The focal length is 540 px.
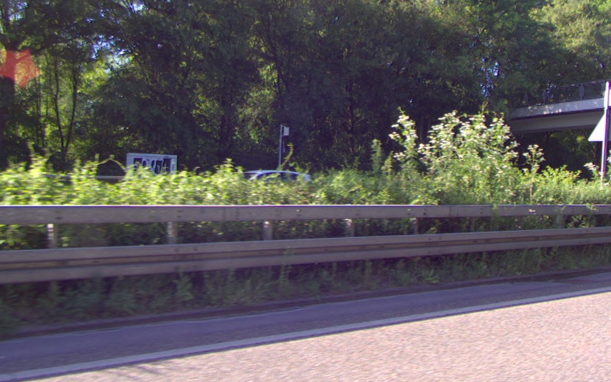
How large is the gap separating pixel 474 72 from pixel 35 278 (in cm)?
2964

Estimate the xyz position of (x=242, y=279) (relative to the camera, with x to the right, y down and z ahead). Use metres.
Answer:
(-0.76, 1.01, 6.38)

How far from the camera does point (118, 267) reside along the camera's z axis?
561cm

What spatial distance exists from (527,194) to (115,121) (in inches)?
697

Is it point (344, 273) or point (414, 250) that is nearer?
point (344, 273)

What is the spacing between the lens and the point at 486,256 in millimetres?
9213

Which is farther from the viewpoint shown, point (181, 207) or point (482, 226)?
point (482, 226)

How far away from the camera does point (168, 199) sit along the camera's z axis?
6.93 meters

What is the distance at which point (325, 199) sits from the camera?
851cm

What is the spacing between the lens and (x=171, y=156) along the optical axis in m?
23.5

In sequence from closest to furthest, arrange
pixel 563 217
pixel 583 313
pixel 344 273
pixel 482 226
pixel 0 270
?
pixel 0 270 → pixel 583 313 → pixel 344 273 → pixel 482 226 → pixel 563 217

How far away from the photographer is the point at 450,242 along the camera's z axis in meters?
8.55

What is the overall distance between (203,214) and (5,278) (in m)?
2.21

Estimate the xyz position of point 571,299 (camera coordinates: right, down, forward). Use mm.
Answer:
(3492, 1369, 7361)

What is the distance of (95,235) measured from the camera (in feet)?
20.0

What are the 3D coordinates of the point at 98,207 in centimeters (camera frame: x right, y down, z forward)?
(-225, 17, 567)

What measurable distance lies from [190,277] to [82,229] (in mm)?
1361

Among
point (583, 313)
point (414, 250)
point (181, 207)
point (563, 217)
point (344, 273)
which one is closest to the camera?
point (181, 207)

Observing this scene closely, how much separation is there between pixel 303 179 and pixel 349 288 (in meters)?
2.22

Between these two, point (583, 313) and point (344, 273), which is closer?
point (583, 313)

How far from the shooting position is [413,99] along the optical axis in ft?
108

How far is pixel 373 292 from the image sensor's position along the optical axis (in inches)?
286

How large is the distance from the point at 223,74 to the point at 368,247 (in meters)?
19.3
